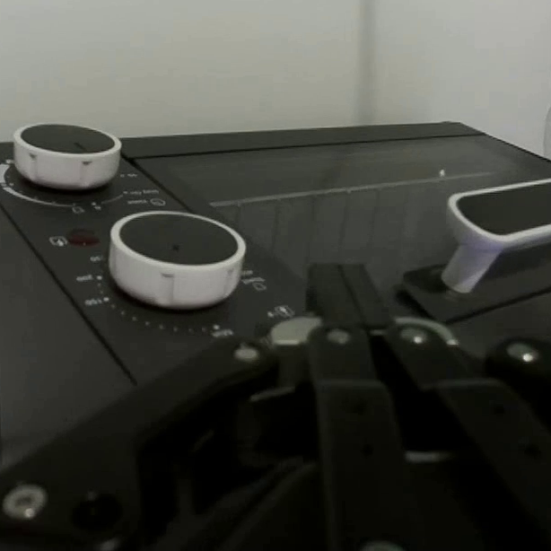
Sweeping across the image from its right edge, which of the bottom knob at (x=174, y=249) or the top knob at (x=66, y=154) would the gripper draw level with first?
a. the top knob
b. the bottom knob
b
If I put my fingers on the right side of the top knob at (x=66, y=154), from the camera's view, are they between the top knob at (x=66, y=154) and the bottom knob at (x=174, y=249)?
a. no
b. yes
b
